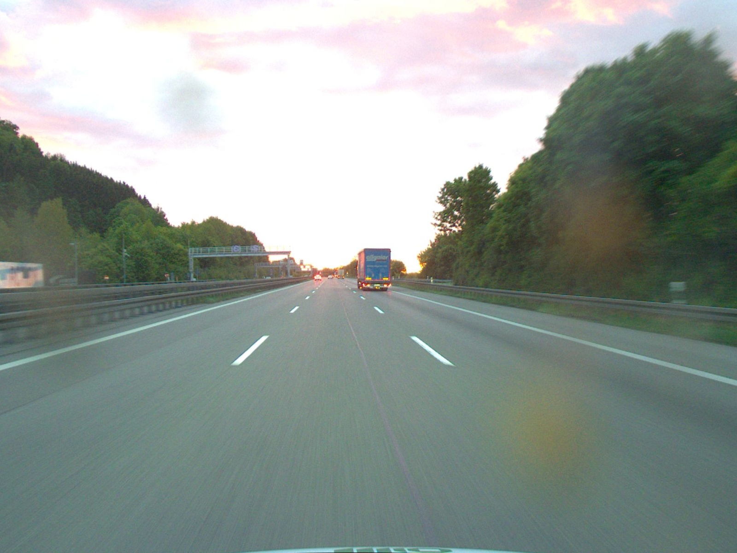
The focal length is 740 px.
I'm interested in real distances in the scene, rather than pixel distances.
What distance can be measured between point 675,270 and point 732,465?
24.9m

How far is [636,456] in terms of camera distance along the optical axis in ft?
21.5

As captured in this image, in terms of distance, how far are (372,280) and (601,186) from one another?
113 ft

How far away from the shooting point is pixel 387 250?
71763 mm

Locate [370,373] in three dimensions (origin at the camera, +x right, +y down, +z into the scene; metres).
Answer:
(0.03, 1.51, 12.10)

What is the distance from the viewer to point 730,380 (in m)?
11.3

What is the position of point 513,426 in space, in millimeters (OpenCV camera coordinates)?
(1532, 1512, 7905)

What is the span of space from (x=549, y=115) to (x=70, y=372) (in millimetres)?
38569

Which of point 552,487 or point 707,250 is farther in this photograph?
point 707,250

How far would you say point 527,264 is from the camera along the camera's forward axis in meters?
51.7

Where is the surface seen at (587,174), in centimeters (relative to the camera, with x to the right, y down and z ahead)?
(1004, -445, 3430)

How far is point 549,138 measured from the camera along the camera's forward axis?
125 feet

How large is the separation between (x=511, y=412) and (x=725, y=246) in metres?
21.2

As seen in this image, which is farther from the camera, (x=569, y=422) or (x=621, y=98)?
(x=621, y=98)

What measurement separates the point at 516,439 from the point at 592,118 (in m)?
28.6

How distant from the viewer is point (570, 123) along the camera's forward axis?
36.4 meters

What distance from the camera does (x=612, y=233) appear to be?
35897 mm

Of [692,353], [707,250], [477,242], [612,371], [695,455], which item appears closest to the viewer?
[695,455]

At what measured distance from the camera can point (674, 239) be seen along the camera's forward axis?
97.6 ft

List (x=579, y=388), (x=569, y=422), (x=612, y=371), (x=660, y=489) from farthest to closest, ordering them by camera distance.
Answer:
(x=612, y=371) > (x=579, y=388) > (x=569, y=422) > (x=660, y=489)

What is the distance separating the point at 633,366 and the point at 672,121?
21.4 meters

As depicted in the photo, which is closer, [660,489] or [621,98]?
[660,489]

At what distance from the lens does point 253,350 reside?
16.0m
